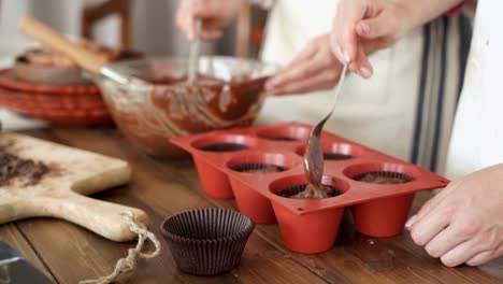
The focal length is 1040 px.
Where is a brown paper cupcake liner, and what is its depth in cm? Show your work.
Pixel: (206, 239)
Edges: (168, 242), (248, 236)
Apparent size = √((248 - 168)² + (242 - 236)²) = 80 px
True size ≈ 6.7 cm
Depth = focal length · true size / apparent size = 1040 · 6.7 / 80 = 87.1 cm
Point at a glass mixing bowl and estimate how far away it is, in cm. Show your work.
Pixel: (183, 101)
Edges: (112, 112), (277, 69)
Apparent size = √((277 - 112)² + (112 - 69)²) = 171 px
True size ≈ 18.6 cm
Depth = focal length · true size / apparent size = 1040 · 18.6 / 171 = 113.1 cm
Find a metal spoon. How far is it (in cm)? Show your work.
Pixel: (316, 144)
Edges: (307, 181), (345, 64)
Apparent size = √((345 - 307)² + (181 - 64)²) = 123 px
True size ≈ 11.2 cm
Depth = focal length · true size / apparent size = 1040 · 11.2 / 123 = 94.7 cm
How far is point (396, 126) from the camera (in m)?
1.296
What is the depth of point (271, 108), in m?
1.379
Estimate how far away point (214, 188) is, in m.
1.028
